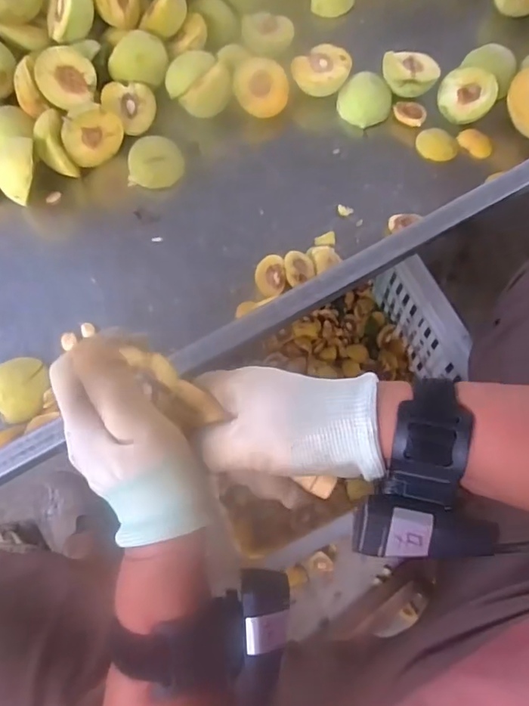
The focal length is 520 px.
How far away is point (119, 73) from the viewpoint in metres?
0.56

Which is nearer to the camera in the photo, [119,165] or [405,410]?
[405,410]

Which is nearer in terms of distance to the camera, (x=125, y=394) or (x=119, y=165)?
(x=125, y=394)

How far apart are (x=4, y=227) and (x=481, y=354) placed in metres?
0.50

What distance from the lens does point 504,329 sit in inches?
18.23

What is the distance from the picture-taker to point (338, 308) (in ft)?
2.49

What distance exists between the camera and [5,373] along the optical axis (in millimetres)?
444

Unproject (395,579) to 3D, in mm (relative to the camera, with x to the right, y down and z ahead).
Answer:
(188, 325, 743)

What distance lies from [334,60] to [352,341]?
1.156 ft

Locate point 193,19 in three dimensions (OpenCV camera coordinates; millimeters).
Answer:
(-80, -379, 589)

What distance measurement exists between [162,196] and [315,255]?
0.18 meters

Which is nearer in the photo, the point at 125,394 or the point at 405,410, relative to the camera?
the point at 405,410

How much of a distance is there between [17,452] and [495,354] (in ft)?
1.35

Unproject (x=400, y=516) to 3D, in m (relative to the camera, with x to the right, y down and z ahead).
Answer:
(0.069, 0.083, 0.262)

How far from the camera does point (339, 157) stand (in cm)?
55.0

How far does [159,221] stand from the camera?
1.736 feet

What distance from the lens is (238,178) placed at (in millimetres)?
547

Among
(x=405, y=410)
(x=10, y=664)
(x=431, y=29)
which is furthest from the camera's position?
(x=431, y=29)

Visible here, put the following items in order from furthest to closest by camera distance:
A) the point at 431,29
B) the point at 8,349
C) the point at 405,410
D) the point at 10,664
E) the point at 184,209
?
1. the point at 431,29
2. the point at 184,209
3. the point at 8,349
4. the point at 10,664
5. the point at 405,410

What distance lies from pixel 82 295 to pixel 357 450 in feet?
1.11

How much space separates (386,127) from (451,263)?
44.9cm

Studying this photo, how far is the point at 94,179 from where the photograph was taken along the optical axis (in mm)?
558

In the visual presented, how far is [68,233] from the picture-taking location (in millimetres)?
530
